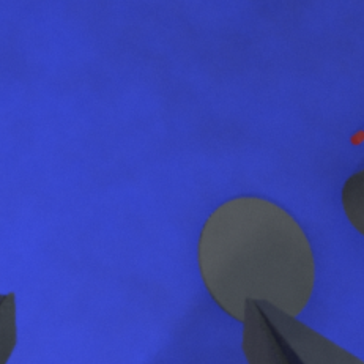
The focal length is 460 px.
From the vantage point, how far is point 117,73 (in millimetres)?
356

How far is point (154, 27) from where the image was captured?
387 mm

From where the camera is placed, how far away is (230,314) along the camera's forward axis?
1.046 feet

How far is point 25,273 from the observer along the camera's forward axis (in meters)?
0.277

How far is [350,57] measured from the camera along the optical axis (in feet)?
1.546

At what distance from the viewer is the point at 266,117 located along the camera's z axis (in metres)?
0.401
